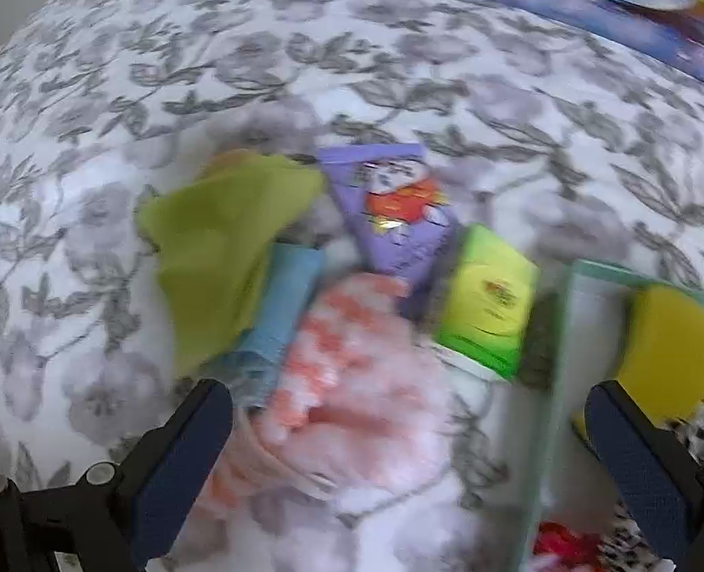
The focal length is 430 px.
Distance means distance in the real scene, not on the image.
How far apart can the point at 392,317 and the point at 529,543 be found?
12.1cm

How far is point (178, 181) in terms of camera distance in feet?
0.868

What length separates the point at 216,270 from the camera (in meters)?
0.206

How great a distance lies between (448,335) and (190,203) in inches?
6.36

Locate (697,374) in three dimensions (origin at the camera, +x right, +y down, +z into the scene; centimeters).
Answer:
(17.3, 4.9, 16.0)

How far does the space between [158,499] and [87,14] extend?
59.9 cm

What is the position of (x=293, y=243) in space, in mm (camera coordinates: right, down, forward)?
(-34, -24, 241)

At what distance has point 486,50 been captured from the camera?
30.5cm

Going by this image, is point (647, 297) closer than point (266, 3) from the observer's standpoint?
Yes

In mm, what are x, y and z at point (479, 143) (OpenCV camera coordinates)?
(84, -96, 263)

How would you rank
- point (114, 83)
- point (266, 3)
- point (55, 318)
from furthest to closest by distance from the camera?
point (266, 3)
point (114, 83)
point (55, 318)

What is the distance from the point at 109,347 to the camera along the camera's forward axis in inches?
8.72

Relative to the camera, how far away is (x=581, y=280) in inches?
8.08

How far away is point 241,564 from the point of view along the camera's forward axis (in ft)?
0.570

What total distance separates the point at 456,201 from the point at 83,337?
0.246 metres

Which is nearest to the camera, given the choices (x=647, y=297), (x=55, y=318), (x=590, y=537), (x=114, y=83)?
(x=590, y=537)

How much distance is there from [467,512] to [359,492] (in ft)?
0.173

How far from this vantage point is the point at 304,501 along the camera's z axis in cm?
18.6

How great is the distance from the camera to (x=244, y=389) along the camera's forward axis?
0.579 ft

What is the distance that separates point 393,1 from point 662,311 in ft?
1.165

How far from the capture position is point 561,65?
0.973 ft

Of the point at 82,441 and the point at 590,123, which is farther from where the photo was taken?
the point at 590,123

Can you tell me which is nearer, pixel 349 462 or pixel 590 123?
pixel 349 462
